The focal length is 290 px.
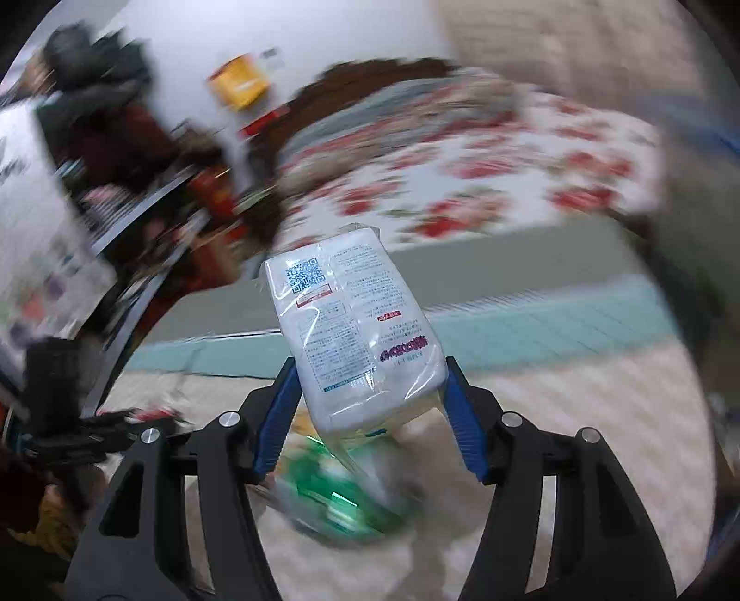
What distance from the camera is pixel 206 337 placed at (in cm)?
48.3

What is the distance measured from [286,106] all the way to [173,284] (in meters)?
1.50

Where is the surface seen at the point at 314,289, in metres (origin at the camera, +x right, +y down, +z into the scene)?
(-0.023, -0.004, 0.120)

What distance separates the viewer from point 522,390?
21.2 centimetres

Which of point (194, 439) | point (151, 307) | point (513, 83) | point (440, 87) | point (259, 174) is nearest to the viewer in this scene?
point (194, 439)

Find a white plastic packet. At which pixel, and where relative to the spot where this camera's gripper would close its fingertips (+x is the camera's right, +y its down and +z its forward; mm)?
(356, 333), offset (-6, -23, -22)

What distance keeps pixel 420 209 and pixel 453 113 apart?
32.60 inches

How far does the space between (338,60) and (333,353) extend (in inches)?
91.67

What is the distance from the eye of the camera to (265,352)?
38.3cm

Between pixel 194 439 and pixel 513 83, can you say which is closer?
pixel 194 439

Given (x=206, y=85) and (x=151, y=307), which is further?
(x=206, y=85)

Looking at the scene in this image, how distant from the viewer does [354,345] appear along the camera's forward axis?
10.5 centimetres

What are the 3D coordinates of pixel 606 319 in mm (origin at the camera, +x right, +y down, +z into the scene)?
(240, 22, 216)

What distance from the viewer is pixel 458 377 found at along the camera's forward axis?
101mm

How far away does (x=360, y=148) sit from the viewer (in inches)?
47.44

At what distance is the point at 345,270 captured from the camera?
0.12 metres

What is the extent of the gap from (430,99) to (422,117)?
263 millimetres

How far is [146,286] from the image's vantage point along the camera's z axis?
3.635 feet
